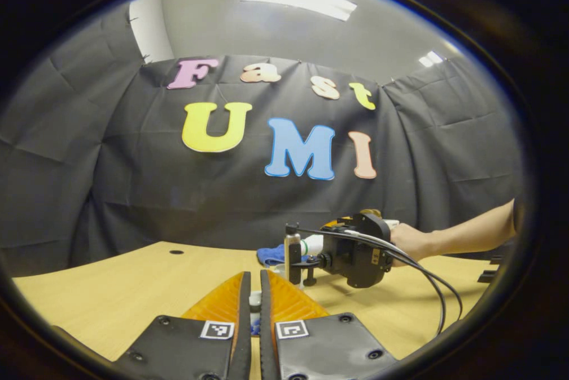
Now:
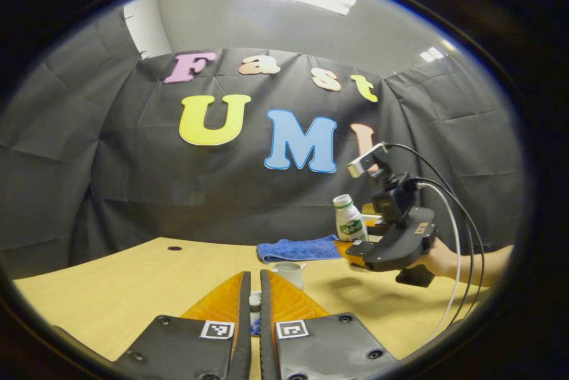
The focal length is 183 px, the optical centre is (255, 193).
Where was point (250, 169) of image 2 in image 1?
[251, 176]
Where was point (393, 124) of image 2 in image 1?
[390, 131]
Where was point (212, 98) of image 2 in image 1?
[214, 105]
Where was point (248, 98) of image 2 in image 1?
[250, 106]
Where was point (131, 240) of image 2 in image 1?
[132, 243]
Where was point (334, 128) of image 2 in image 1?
[332, 136]
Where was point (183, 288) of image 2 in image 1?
[187, 289]
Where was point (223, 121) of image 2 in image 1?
[225, 128]
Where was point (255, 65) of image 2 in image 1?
[256, 73]
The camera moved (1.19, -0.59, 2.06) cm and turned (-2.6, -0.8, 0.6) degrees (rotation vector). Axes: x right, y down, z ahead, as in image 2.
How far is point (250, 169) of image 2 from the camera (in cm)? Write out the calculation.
In image 1: (251, 176)
Lens distortion: small
Corrected for the turn = (251, 176) rotated by (2.6, 0.8, -0.6) degrees = (253, 168)
Disparity in x = 253 − 250 = 3 px, too small to triangulate
Depth ≈ 77.3 cm
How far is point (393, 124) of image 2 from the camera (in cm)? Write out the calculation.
In image 1: (390, 131)
Lens distortion: too large to triangulate
Depth ≈ 87.4 cm
